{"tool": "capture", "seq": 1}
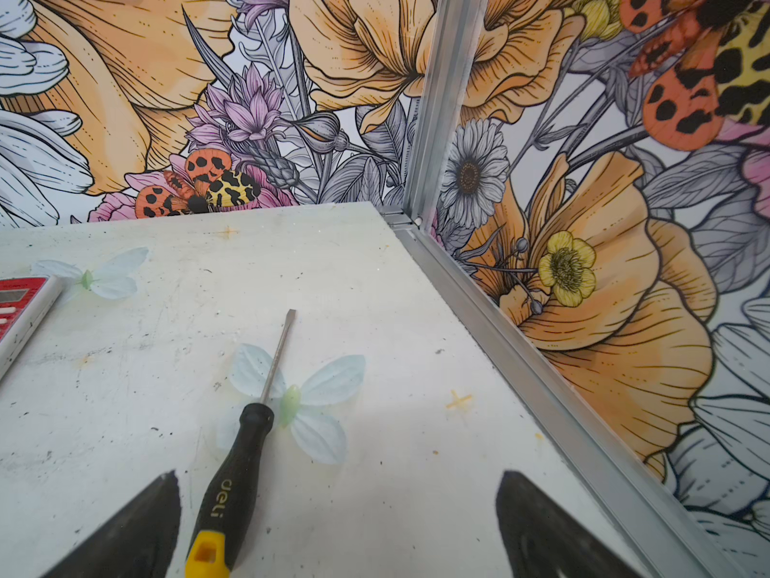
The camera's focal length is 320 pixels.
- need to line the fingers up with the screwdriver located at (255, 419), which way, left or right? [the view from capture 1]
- left
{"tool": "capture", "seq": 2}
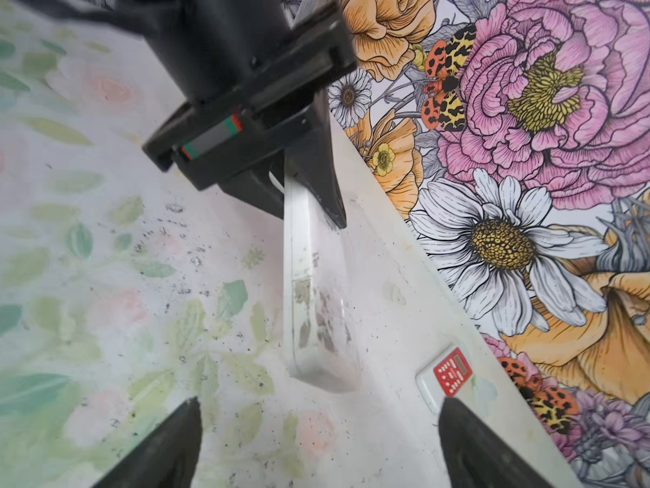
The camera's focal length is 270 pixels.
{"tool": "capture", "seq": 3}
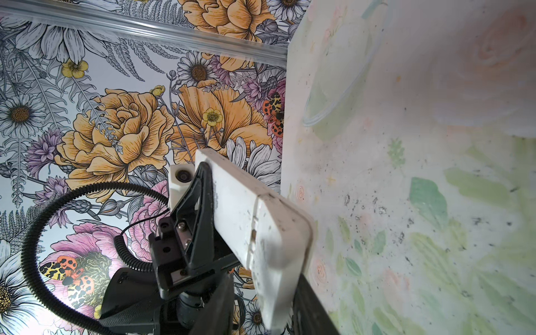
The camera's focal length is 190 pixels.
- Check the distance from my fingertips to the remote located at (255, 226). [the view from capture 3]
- approx. 0.030 m
